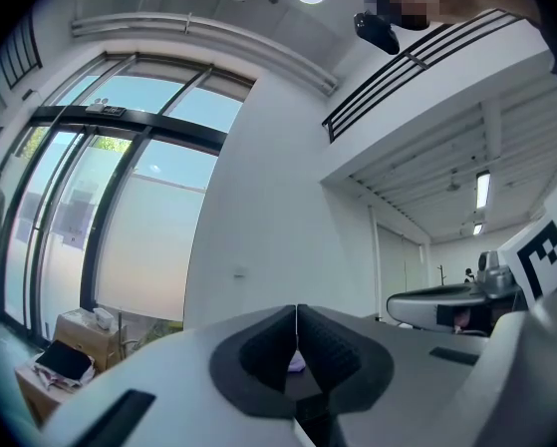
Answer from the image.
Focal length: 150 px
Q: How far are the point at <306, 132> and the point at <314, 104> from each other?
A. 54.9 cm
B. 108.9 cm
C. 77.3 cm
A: B
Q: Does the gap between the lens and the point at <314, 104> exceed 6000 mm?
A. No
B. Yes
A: A
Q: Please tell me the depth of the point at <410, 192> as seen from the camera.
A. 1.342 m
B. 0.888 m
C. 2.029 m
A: C
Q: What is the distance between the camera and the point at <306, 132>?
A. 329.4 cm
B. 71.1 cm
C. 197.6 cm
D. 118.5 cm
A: C
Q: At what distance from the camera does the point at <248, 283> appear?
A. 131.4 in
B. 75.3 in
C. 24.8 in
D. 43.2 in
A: D
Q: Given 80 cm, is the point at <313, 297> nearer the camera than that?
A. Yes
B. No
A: B
